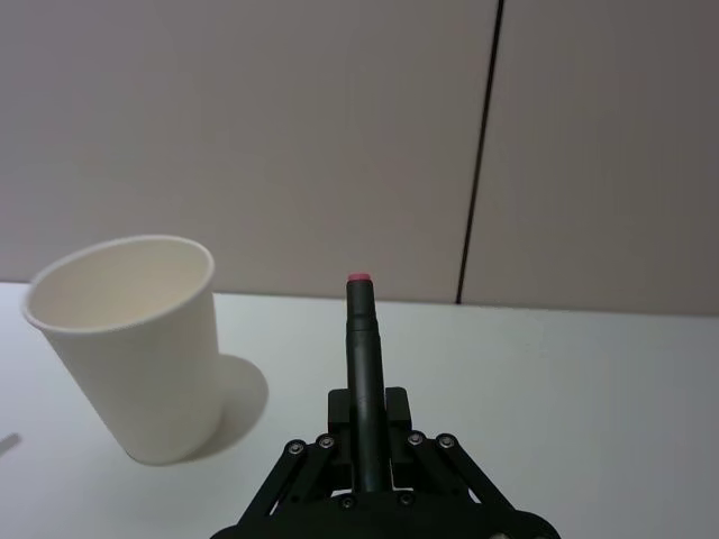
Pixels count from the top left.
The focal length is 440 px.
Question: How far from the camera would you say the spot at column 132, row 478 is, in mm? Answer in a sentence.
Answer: The spot at column 132, row 478 lies at roughly 255 mm from the camera.

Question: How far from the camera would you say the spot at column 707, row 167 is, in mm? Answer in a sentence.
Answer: The spot at column 707, row 167 lies at roughly 303 mm from the camera.

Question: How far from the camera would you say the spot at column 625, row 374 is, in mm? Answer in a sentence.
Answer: The spot at column 625, row 374 lies at roughly 296 mm from the camera.

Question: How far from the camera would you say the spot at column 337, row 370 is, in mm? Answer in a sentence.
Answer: The spot at column 337, row 370 lies at roughly 316 mm from the camera.

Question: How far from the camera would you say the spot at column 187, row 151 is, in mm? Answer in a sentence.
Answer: The spot at column 187, row 151 lies at roughly 334 mm from the camera.

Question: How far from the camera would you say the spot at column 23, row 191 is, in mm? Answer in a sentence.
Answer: The spot at column 23, row 191 lies at roughly 363 mm from the camera.

